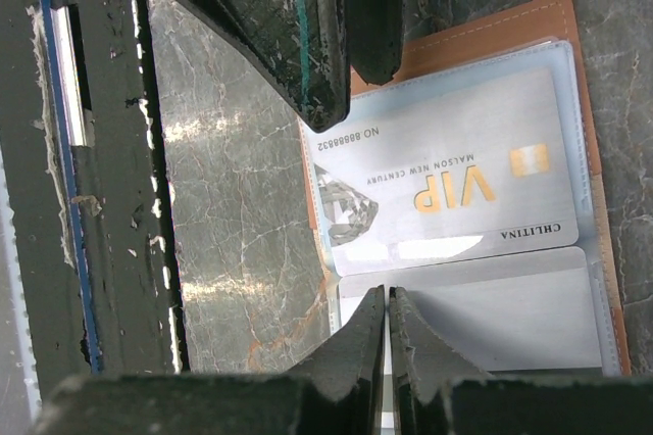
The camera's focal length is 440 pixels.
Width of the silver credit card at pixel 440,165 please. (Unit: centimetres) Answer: approx. 6.1 cm
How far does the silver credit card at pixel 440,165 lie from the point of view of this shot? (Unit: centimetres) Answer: approx. 14.4 cm
